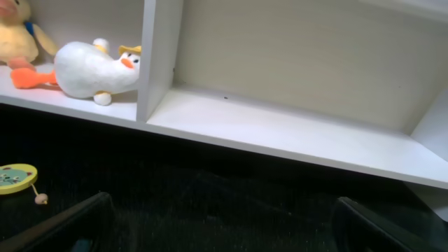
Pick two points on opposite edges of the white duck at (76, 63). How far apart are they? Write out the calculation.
Real span ~ 7.0 cm
Edges: (70, 95), (81, 42)
Span in pixels = sqrt((81 - 70)**2 + (95 - 42)**2) = 54 px
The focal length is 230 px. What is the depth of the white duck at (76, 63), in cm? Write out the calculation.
Depth = focal length * real span / span in pixels = 230 * 7.0 / 54 = 29.8 cm
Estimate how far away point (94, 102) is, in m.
0.303
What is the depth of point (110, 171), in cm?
34.9
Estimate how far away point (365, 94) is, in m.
0.489
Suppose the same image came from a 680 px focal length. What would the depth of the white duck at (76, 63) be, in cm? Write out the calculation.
Depth = focal length * real span / span in pixels = 680 * 7.0 / 54 = 88.1 cm
